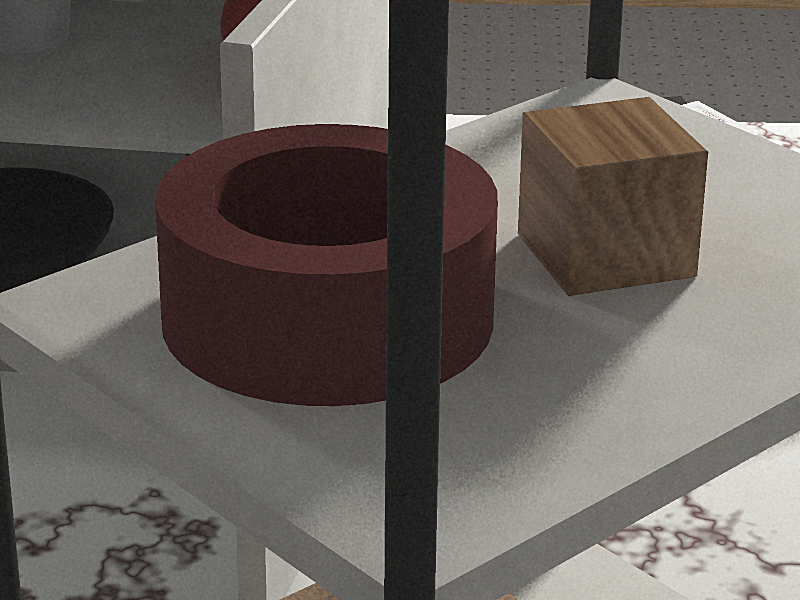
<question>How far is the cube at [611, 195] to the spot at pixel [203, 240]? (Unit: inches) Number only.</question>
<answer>5.8</answer>
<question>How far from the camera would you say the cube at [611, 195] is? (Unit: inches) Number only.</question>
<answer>28.3</answer>
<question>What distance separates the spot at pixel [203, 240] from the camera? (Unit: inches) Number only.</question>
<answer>26.1</answer>
